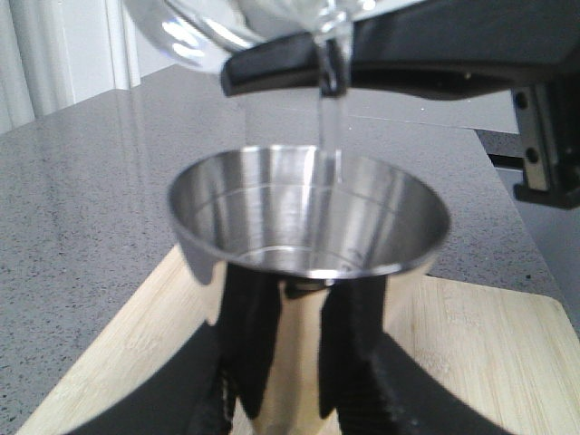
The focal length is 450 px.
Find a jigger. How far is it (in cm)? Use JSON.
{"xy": [301, 237], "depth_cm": 13.4}
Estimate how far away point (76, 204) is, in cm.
42.5
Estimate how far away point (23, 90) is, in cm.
61.1
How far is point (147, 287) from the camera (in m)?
0.293
